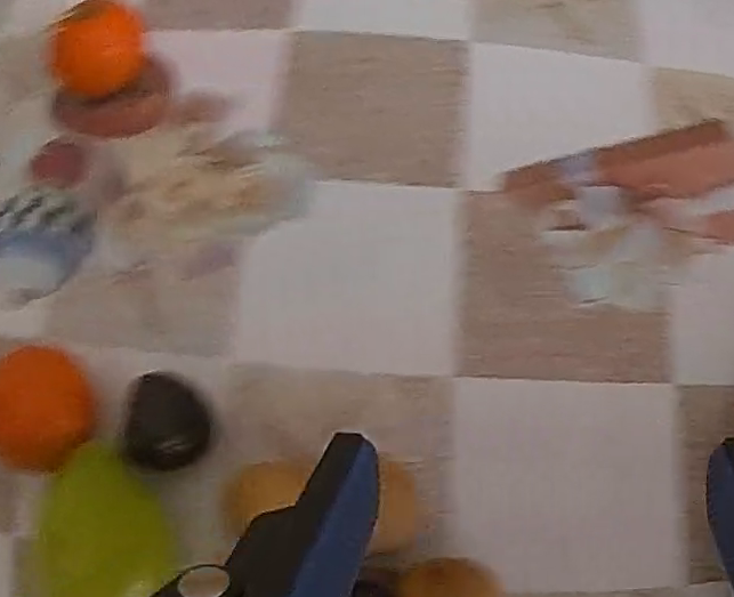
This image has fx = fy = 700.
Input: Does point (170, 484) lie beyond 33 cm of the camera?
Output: no
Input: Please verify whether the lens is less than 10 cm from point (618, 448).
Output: no
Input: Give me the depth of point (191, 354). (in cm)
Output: 20.9 cm
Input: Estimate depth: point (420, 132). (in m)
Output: 0.232 m
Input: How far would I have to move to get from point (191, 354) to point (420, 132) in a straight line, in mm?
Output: 104 mm
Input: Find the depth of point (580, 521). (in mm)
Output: 186 mm
